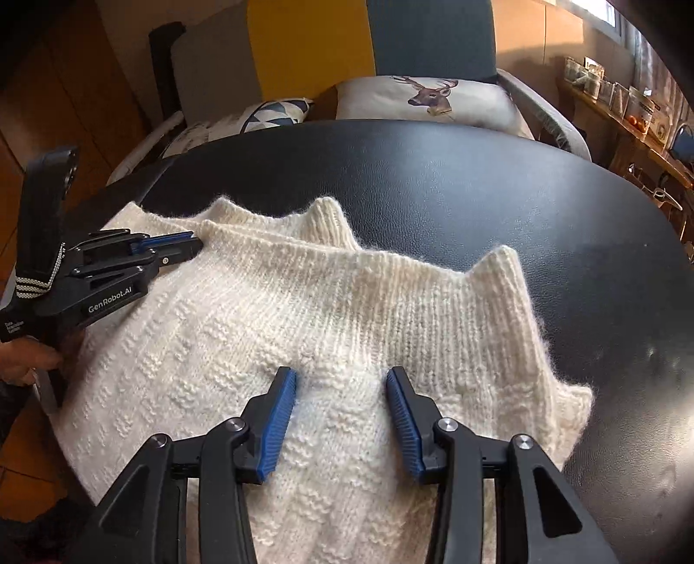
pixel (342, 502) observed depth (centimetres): 8.6
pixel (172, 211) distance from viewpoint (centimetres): 26.6
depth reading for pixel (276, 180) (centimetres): 24.9
